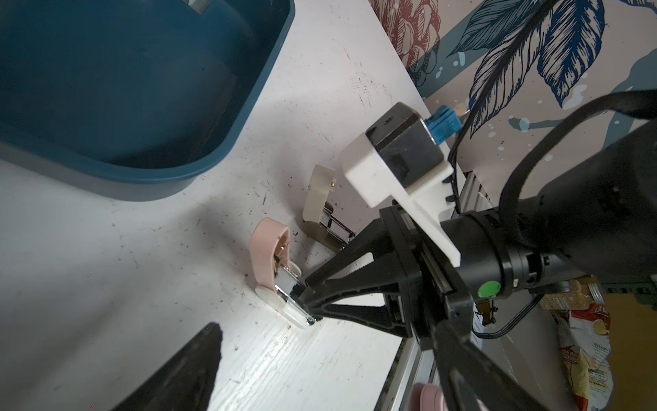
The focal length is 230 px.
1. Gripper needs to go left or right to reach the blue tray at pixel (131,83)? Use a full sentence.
Relative to my fingers, the blue tray at pixel (131,83) is on my left.
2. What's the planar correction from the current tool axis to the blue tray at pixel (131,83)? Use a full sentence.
To line the gripper up with the blue tray at pixel (131,83) in its own frame, it should move 5.5 inches to the left and 3.3 inches up.
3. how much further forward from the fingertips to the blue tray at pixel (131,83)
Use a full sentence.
The axial distance from the jaws to the blue tray at pixel (131,83) is 5.0 inches.
